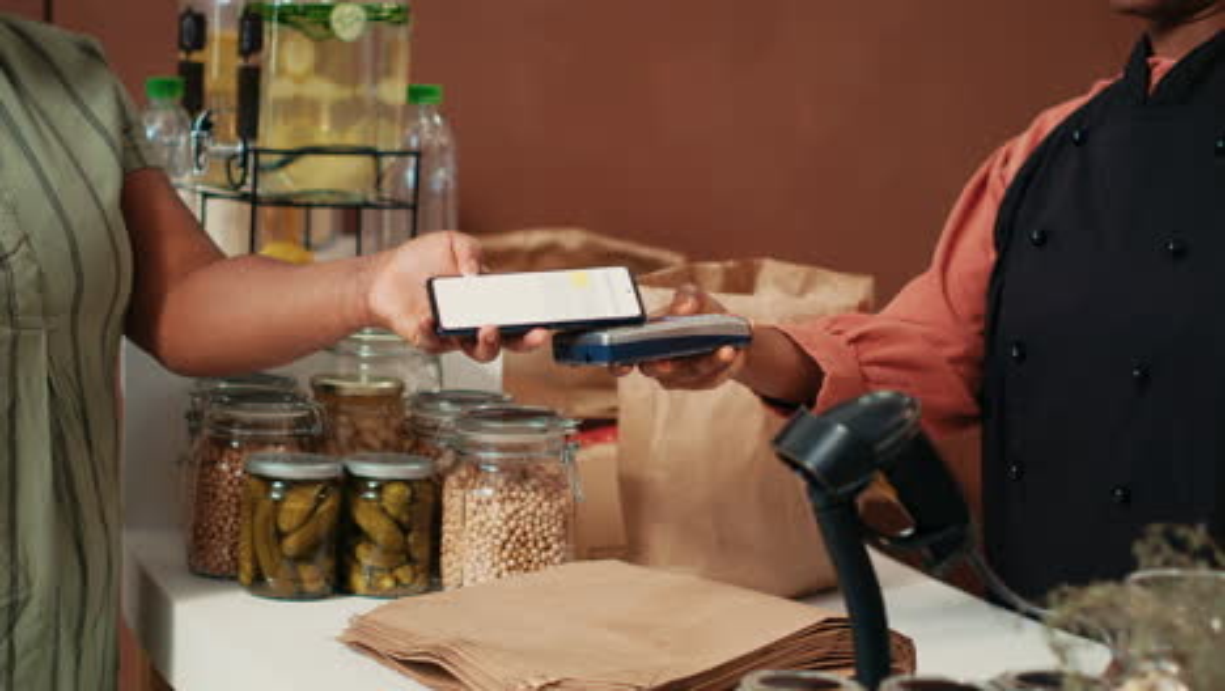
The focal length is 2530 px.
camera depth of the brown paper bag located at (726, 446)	2.15 m
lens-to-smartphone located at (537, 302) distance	1.90 m
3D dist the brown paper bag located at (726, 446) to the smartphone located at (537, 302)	0.31 m
